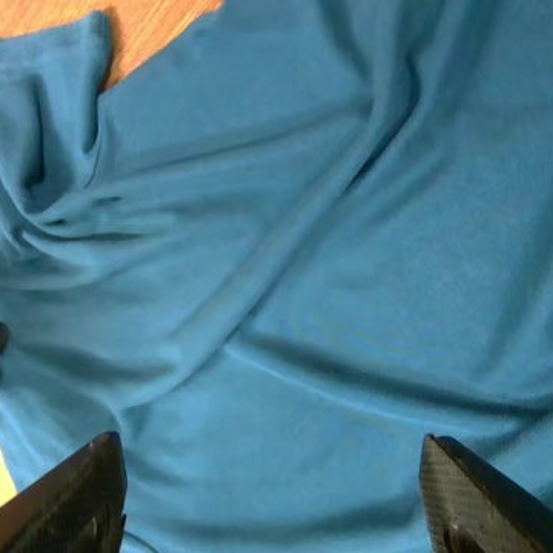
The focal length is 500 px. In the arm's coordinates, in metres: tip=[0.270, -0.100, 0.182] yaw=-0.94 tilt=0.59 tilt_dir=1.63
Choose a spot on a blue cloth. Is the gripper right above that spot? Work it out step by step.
Blue cloth: pixel (400, 223)
Spot straight below the gripper: (465, 302)
Gap right in the picture ~ -0.036 m
Gap up in the picture ~ 0.040 m
Picture right, in the arm's axes = (cos(yaw), sin(yaw)) = (cos(-0.94), sin(-0.94)) = (0.590, -0.808)
Picture up, in the arm's axes = (-sin(yaw), cos(yaw)) = (0.808, 0.590)
Move = gap right * picture right + gap up * picture up = -0.036 * (0.590, -0.808) + 0.040 * (0.808, 0.590) = (0.011, 0.053) m
New position = tip + move = (0.270, -0.100) + (0.011, 0.053) = (0.281, -0.047) m
Distance to move = sqrt(0.011**2 + 0.053**2) = 0.054 m
Lined up (within 0.02 m)? 0.054 >= 0.02, so no
